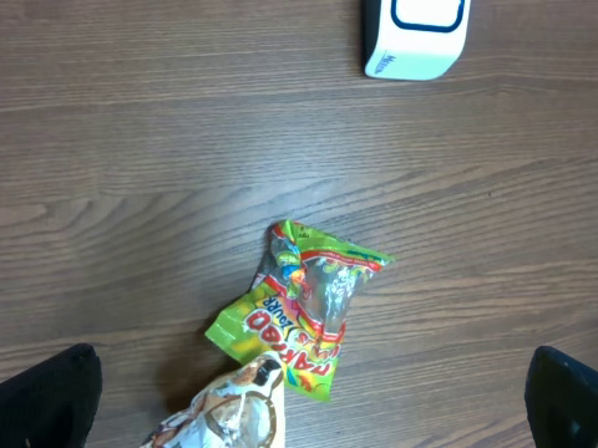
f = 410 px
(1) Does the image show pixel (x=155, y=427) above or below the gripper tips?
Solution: Below.
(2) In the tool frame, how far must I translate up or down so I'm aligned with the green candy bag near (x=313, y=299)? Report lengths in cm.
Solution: down by 14.9
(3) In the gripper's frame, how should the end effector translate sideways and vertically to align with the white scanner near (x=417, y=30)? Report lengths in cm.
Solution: right by 10.1 and up by 7.0
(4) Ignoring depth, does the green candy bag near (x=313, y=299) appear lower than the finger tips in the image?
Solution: No.
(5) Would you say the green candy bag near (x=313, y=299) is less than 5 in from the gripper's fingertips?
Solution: No.
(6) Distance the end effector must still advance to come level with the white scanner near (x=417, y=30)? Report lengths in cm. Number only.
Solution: 34.5
